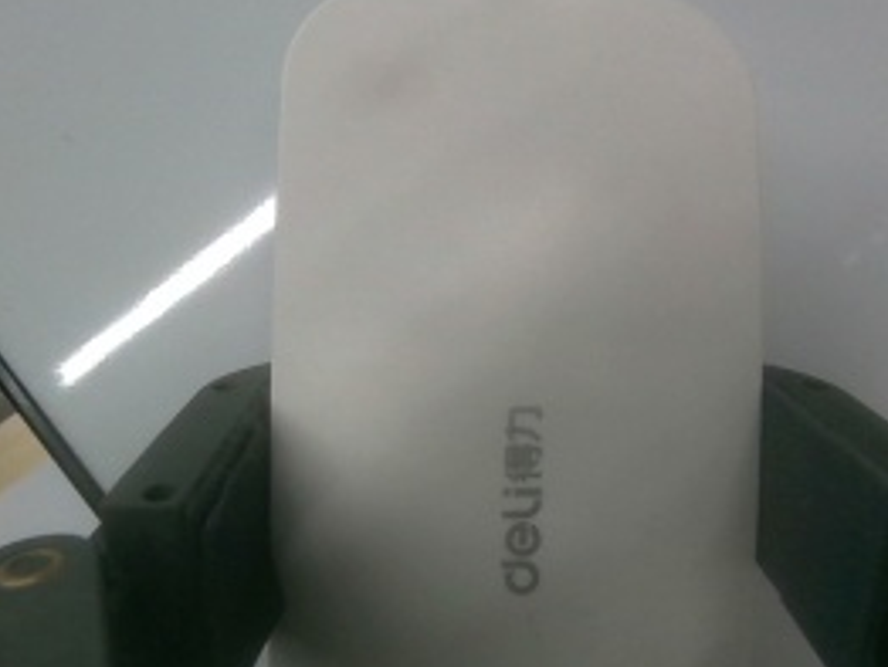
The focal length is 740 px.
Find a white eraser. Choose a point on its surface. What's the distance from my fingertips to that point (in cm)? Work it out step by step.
Where the fingertips would meet: at (503, 418), depth ≈ 11.4 cm
White eraser: at (516, 370), depth ≈ 9.1 cm
Ahead = object depth - fingertip depth = 9.1 - 11.4 = -2.3 cm
Right of the fingertips ≈ 0.0 cm
Down from the fingertips ≈ -0.7 cm
Total distance = √(ahead² + right² + down²) = √((-2.3)² + 0.0² + (-0.7)²) = 2.4 cm
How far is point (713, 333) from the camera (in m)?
0.093
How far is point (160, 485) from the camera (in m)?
0.071
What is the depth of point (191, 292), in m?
0.112
